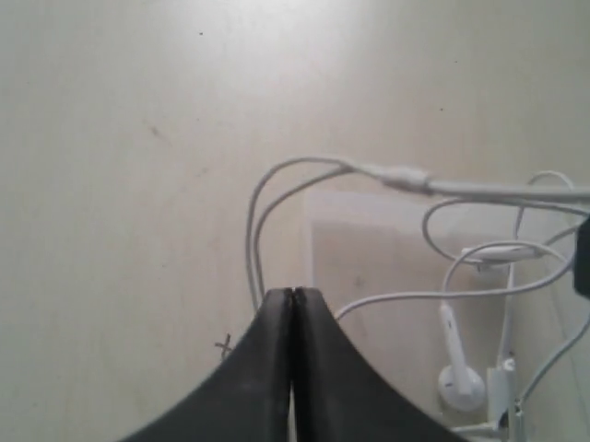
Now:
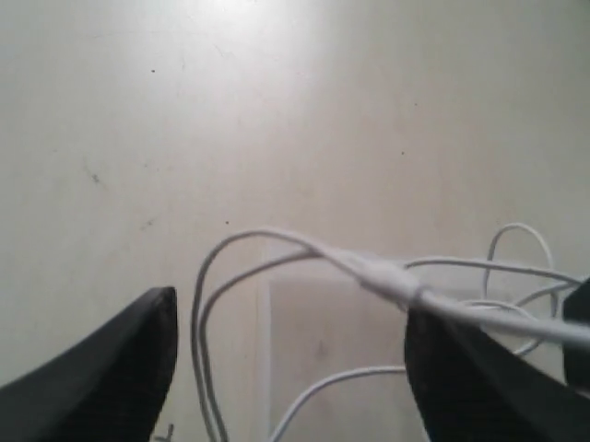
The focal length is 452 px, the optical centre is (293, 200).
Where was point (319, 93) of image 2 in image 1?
[357, 50]
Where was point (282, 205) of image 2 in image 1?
[322, 155]
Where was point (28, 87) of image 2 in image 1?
[92, 53]
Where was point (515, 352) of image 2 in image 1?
[543, 286]
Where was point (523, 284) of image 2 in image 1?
[551, 222]
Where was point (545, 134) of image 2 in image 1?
[584, 84]
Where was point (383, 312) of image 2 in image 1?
[416, 249]
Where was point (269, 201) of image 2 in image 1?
[310, 151]
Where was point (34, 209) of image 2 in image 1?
[105, 159]
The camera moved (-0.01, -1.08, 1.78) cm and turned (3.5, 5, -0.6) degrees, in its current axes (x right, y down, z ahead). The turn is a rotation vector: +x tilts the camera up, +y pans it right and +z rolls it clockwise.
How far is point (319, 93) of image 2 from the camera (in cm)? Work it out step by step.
Same point in image 1: (357, 50)
Lens distortion: small
With the camera's turn undone = (357, 50) rotated by (-3.5, -5, 0.6) degrees = (318, 82)
Disparity in y = 82 - 93 = -11 px
Pixels from centre = 82 - 200 = -118 px
Depth = (focal length * move down - pixels from centre * move ahead) / disparity = (452 * (-1.08) - (-118) * 1.78) / (-11) = (-488.16 - (-210.04)) / (-11) = -278.12 / (-11) = 25.3 cm
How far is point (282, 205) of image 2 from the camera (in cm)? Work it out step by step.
Same point in image 1: (322, 155)
Lens distortion: small
With the camera's turn undone = (322, 155) rotated by (-3.5, -5, 0.6) degrees = (283, 183)
Disparity in y = 183 - 205 = -22 px
Pixels from centre = 183 - 200 = -17 px
Depth = (focal length * move down - pixels from centre * move ahead) / disparity = (452 * (-1.08) - (-17) * 1.78) / (-22) = (-488.16 - (-30.26)) / (-22) = -457.9 / (-22) = 20.8 cm
